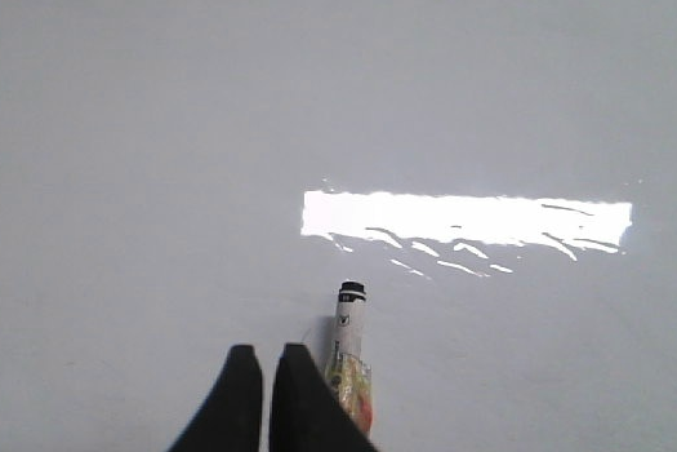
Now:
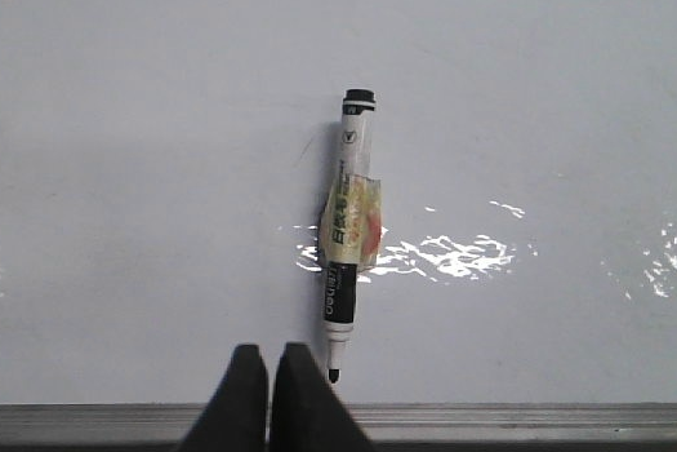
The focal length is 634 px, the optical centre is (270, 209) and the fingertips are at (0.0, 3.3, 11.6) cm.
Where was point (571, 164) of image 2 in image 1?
[539, 370]
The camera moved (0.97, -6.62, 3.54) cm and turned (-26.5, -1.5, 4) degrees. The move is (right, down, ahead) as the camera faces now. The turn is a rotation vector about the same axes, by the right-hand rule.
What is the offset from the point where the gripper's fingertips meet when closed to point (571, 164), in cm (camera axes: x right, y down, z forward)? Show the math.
Match in image 1: (539, 370)
Lens distortion: small
Without the rotation = (539, 370) rotated by (26.5, 1.5, -4) degrees = (559, 51)
Shift in y = 51 - 164 = -113 px
Pixels from centre = 51 - 209 = -158 px
Depth = (focal length * move down - pixels from centre * move ahead) / shift = (634 * (-6.62) - (-158) * 3.54) / (-113) = (-4197.08 - (-559.32)) / (-113) = -3637.76 / (-113) = 32.2 cm
Right of the camera = (x - centre x) * depth / focal length = (571 - 270) * 32.2 / 634 = 15.3 cm
Down from the camera = (y - centre y) * depth / focal length = (164 - 209) * 32.2 / 634 = -2.3 cm
Offset = (right, down, depth) - fingertips = (15.3, -2.3, 32.2) - (0.0, 3.3, 11.6) = (15.3, -5.6, 20.6) cm
If I closed now, would that point be between the fingertips? no
